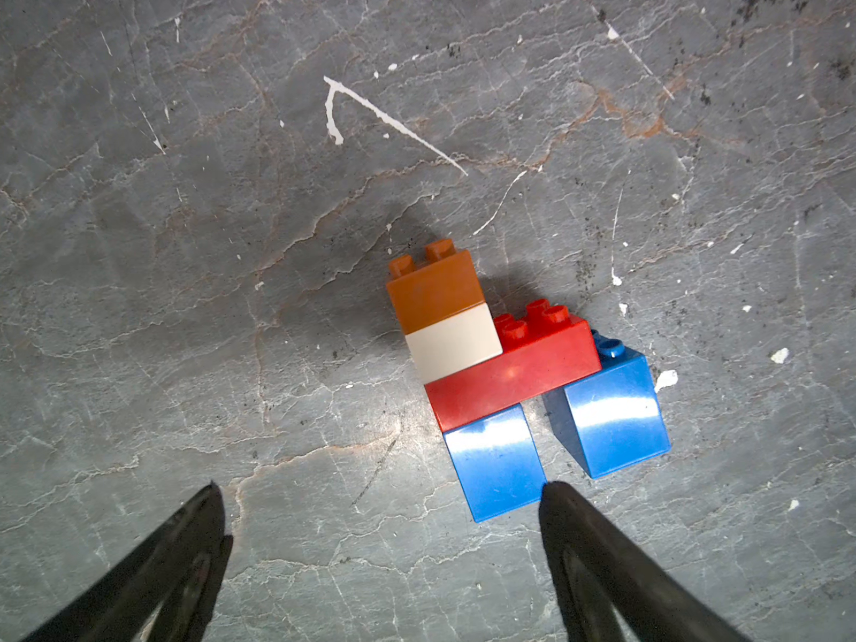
> In the wrist view, how should the gripper be shifted to sit in line with the long red brick seen at (514, 373)? (in mm)
46 millimeters to the right, 9 millimeters up.
> gripper has to go right for the white brick seen at (453, 342)? Yes or no?
Yes.
> Give the horizontal offset in the image from the fingertips to the brown brick seen at (433, 284). (in mm)
16 millimeters to the right.
> How far does the long red brick seen at (514, 373) lie from the point of view of this shot? (in mm)
131 millimeters.
> How much approach distance remains between the fingertips and the brown brick seen at (433, 284)? (in mm)
55 millimeters.
